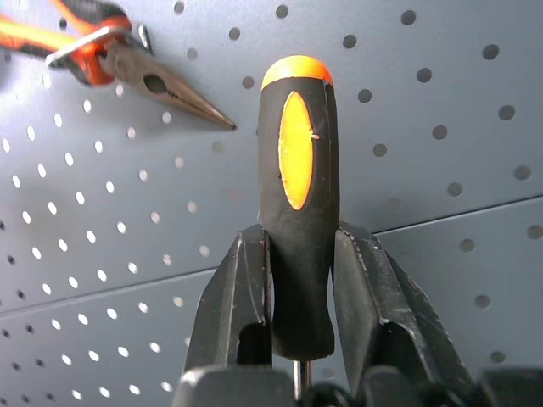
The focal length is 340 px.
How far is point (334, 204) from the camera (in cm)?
9.2
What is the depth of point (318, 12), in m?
0.16
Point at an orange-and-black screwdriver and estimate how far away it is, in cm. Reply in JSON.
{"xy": [295, 194], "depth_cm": 8.9}
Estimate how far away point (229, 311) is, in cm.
6.5
